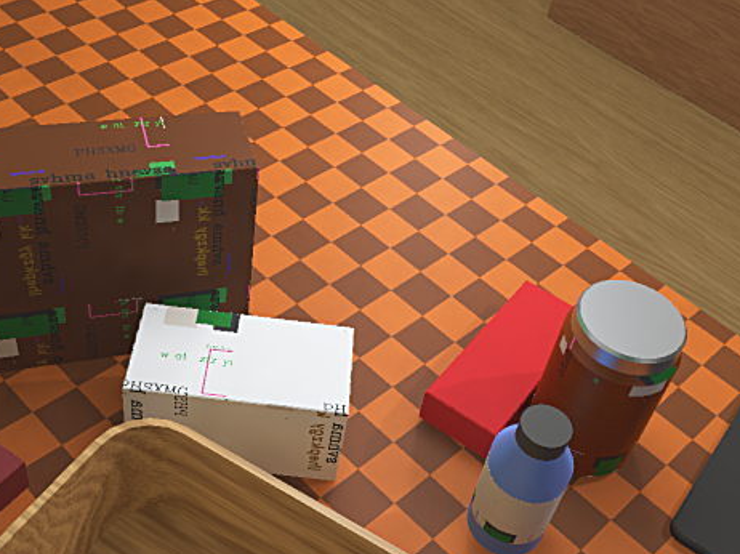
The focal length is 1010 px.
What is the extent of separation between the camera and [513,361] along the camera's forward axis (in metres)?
0.71

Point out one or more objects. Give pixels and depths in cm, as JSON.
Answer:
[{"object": "bottle", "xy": [522, 482], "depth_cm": 57.9}, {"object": "box", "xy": [245, 385], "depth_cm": 60.5}, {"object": "block", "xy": [497, 370], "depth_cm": 69.8}]

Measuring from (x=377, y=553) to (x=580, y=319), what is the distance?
0.19 m

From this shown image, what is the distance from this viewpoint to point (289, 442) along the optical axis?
2.044ft

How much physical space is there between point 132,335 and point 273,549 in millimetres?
190

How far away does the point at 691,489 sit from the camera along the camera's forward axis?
67.7cm

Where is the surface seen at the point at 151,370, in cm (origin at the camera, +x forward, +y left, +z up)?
(60.3, 13.0, -5.6)

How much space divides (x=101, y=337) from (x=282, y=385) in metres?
0.15

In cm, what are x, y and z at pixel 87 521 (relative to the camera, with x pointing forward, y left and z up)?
(57.0, 16.0, -13.8)

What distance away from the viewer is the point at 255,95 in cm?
93.4

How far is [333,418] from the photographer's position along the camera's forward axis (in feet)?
1.98

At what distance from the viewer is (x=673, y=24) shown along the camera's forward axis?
245.6 cm

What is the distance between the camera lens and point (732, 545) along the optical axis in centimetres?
64.8

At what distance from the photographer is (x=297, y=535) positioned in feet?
1.83
